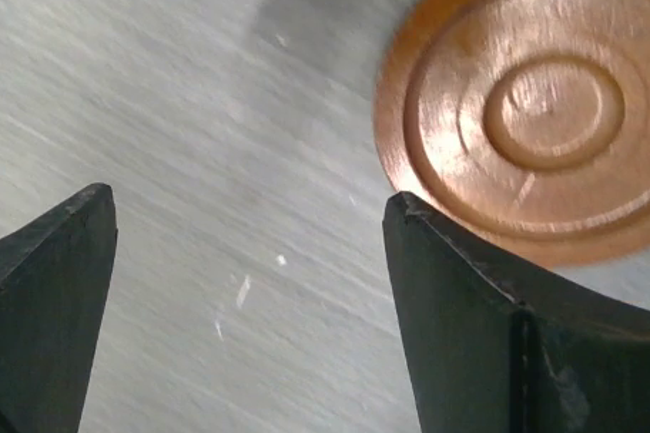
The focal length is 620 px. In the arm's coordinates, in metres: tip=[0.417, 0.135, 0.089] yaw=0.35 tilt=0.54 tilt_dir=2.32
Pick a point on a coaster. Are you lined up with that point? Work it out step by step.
Coaster: pixel (570, 97)
Where the gripper would land: (299, 99)
Gap right in the image ≈ 0.086 m
Gap up in the image ≈ 0.010 m
Image right, in the arm's axes = (cos(yaw), sin(yaw)) = (cos(0.35), sin(0.35)) = (0.939, 0.343)
Image up, in the arm's axes = (-sin(yaw), cos(yaw)) = (-0.343, 0.939)
Move = gap right × image right + gap up × image up = 0.086 × (0.939, 0.343) + 0.010 × (-0.343, 0.939) = (0.077, 0.039) m
New position = tip + move = (0.417, 0.135) + (0.077, 0.039) = (0.494, 0.174) m
Distance to move = √(0.077² + 0.039²) = 0.086 m
Lined up (within 0.02 m)? 0.086 ≥ 0.02, so no
